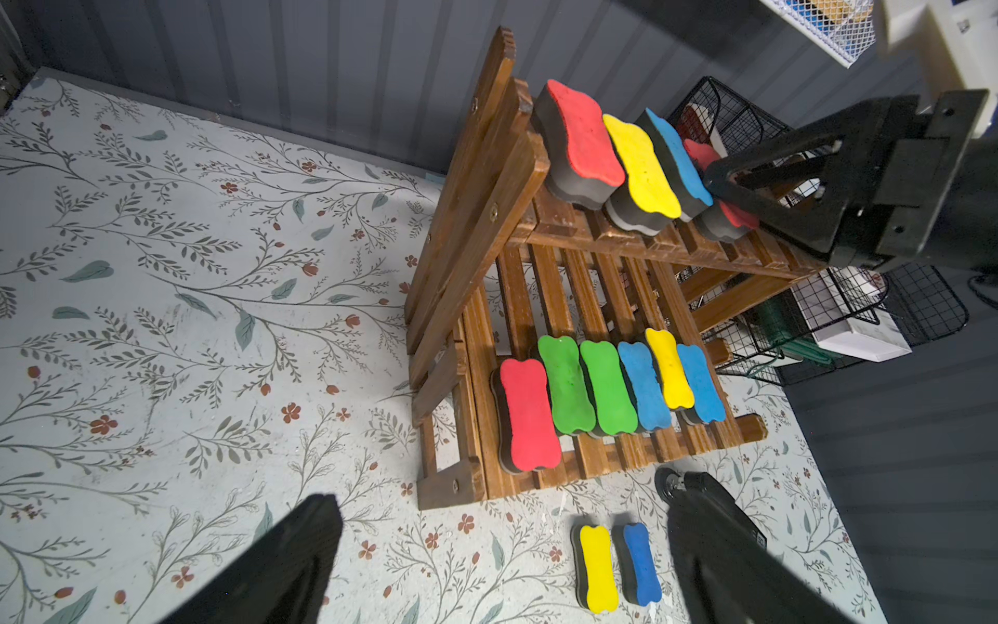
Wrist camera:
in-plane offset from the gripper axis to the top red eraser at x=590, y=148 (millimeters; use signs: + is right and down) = 47, -78
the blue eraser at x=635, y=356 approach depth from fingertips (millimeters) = 187
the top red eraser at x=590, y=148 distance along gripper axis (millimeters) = 130
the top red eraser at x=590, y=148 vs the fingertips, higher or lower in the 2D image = higher
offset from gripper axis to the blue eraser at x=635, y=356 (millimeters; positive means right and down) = 117, 77
